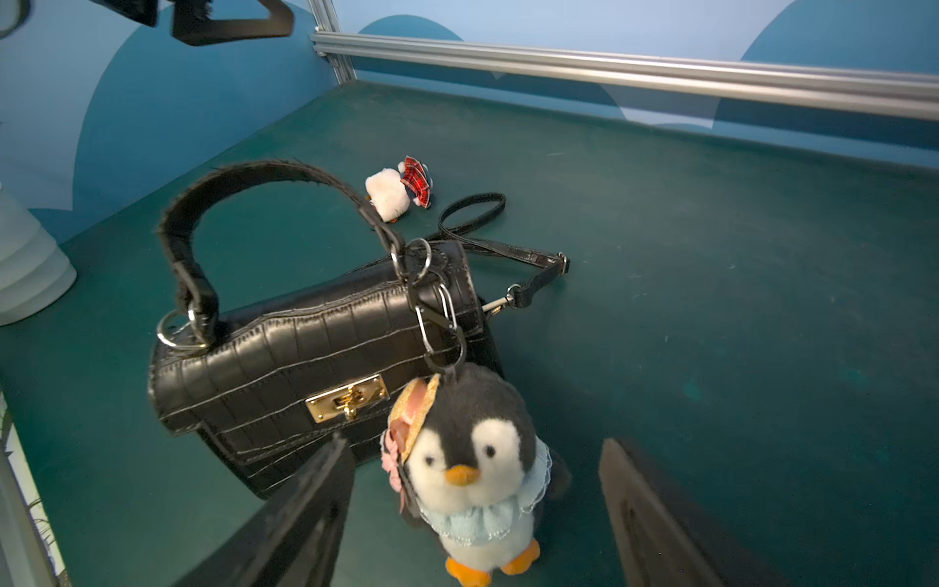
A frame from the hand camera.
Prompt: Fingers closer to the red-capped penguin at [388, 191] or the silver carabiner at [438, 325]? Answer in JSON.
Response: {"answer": "silver carabiner"}

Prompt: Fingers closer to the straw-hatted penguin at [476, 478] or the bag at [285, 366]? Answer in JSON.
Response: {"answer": "straw-hatted penguin"}

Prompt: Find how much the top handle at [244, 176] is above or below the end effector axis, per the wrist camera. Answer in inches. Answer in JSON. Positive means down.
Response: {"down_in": -2.3}

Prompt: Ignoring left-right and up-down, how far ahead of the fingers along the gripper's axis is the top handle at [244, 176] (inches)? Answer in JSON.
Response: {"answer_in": 4.1}

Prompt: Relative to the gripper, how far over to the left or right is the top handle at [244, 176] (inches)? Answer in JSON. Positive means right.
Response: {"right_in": -4.4}

